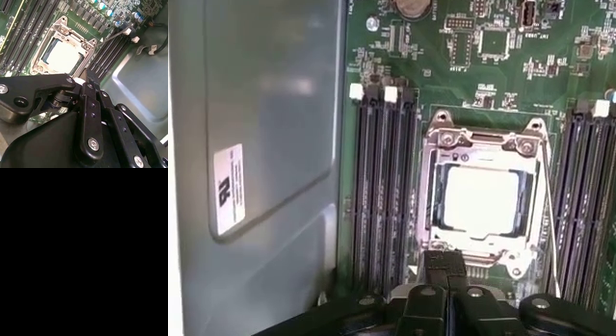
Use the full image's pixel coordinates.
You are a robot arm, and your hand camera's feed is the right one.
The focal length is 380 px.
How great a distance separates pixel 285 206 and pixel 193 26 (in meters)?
0.096

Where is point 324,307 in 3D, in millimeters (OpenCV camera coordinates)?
(-19, 39, 110)

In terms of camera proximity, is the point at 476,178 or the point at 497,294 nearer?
the point at 497,294

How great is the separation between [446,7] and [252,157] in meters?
0.138

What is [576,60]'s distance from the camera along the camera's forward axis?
0.674ft

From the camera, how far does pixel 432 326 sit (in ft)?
0.325

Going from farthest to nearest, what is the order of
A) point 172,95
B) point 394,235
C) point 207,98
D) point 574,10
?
point 394,235
point 574,10
point 207,98
point 172,95

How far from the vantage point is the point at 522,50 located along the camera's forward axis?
0.210m

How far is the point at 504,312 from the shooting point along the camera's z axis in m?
0.109

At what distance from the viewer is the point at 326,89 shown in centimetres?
21.6

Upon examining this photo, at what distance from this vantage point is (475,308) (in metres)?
0.111

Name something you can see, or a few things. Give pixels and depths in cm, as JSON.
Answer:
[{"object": "lever", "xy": [551, 231], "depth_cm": 22.9}, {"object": "silvery cpu cover", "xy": [480, 142], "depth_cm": 22.0}]

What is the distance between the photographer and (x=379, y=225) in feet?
0.824

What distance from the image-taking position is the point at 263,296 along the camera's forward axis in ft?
0.587

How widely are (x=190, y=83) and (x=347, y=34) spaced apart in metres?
0.134

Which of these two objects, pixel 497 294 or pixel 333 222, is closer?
pixel 497 294

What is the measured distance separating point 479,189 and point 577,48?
0.097 m

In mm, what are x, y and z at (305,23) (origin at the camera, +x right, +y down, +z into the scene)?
(-41, -69, 180)
